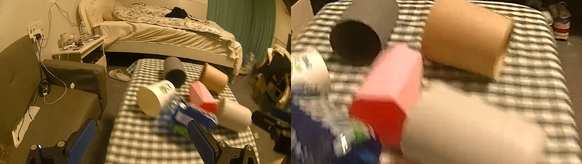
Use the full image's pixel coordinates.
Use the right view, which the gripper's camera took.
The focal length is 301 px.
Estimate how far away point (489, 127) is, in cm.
21.2
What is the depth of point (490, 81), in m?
0.346
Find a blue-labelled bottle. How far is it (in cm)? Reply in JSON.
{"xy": [318, 140], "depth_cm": 21.0}
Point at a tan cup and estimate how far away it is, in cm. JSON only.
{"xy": [467, 42], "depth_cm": 31.3}
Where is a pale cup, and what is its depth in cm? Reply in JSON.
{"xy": [472, 145], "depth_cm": 21.0}
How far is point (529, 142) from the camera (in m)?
0.202
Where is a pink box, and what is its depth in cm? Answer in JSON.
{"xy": [389, 91], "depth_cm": 25.4}
